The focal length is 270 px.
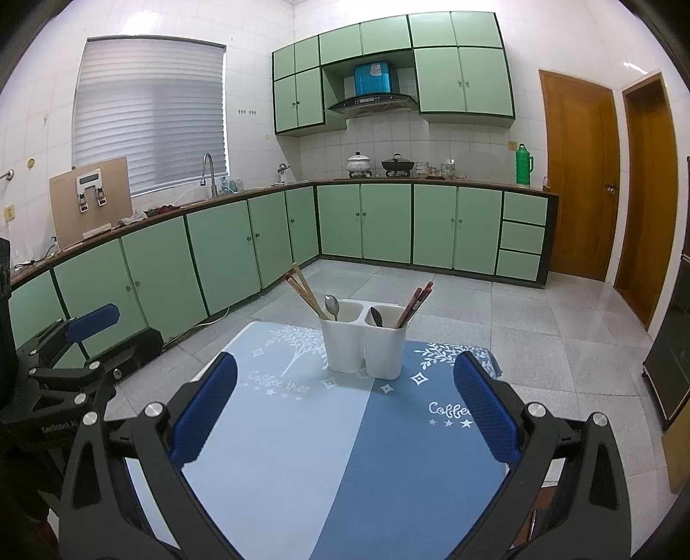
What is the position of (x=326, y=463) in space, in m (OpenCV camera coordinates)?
(-0.027, 0.258, 0.310)

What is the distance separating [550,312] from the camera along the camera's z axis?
4.762ft

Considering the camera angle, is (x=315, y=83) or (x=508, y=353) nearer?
(x=508, y=353)

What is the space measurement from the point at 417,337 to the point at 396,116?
2163mm

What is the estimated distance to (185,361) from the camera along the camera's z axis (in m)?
1.265

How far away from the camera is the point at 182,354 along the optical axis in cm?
131.7

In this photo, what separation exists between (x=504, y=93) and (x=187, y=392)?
2360 mm

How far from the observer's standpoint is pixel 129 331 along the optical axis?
1083 millimetres

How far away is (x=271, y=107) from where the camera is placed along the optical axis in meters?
2.337

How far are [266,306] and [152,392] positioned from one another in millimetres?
1006

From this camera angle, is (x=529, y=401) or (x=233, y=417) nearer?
(x=233, y=417)

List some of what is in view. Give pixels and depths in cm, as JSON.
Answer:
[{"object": "worktop", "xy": [276, 452], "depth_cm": 32.5}]

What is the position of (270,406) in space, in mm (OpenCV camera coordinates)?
(-131, 219, 412)

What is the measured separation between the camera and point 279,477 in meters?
0.285

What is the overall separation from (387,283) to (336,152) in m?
1.660

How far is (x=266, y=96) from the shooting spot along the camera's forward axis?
7.324ft

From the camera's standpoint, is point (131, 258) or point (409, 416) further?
point (131, 258)

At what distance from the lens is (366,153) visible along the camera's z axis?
2575mm
